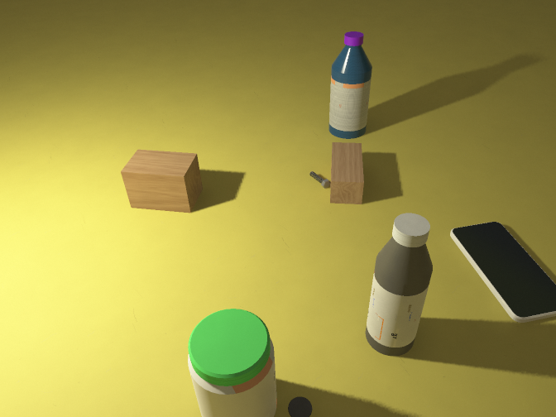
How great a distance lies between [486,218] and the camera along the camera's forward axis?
2.072 feet

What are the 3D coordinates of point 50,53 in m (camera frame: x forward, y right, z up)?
(1.180, -0.577, 0.394)

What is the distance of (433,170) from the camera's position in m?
0.72

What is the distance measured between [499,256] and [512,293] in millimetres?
58

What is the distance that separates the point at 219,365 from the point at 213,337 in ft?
0.09

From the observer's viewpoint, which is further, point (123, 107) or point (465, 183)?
point (123, 107)

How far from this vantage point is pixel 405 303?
417 millimetres

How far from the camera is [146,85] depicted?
1009 mm

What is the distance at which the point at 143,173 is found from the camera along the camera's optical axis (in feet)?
2.06

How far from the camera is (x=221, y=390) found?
355mm

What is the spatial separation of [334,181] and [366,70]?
216mm

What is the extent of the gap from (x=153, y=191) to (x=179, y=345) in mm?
242

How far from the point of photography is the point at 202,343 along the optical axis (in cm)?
36.7

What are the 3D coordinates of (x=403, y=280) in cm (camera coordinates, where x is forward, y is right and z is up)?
(40.1, 10.9, -6.2)

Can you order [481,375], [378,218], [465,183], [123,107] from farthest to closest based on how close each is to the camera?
[123,107] > [465,183] > [378,218] > [481,375]

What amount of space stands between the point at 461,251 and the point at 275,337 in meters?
0.27

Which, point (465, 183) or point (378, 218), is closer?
point (378, 218)

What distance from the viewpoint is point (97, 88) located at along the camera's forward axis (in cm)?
100.6

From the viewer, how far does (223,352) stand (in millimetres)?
361

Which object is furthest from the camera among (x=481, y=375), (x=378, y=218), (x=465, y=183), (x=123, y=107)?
(x=123, y=107)

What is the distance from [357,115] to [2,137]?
2.097 ft

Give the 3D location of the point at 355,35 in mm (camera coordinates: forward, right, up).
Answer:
(726, 122, 273)
